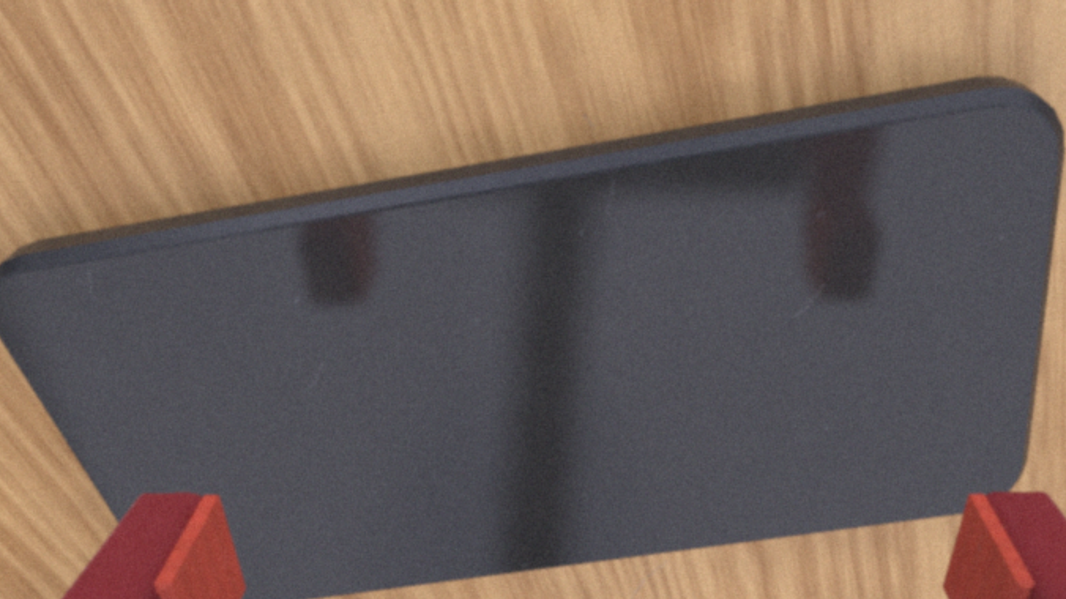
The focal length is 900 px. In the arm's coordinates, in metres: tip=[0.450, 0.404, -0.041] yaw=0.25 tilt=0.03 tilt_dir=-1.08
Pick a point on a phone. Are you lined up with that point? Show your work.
Phone: pixel (570, 344)
Where the gripper would land: (592, 375)
Gap right in the picture ≈ -0.004 m
Gap up in the picture ≈ 0.006 m
Picture right, in the arm's axes = (cos(yaw), sin(yaw)) = (cos(0.25), sin(0.25)) = (0.969, 0.247)
Picture up, in the arm's axes = (-sin(yaw), cos(yaw)) = (-0.247, 0.969)
Move = gap right · picture right + gap up · picture up = -0.004 · (0.969, 0.247) + 0.006 · (-0.247, 0.969) = (-0.005, 0.005) m
Goal = tip + move = (0.450, 0.404) + (-0.005, 0.005) = (0.445, 0.409) m
Distance to move = √((-0.005)² + 0.005²) = 0.007 m
Lined up (within 0.02 m)? 0.007 < 0.02, so yes
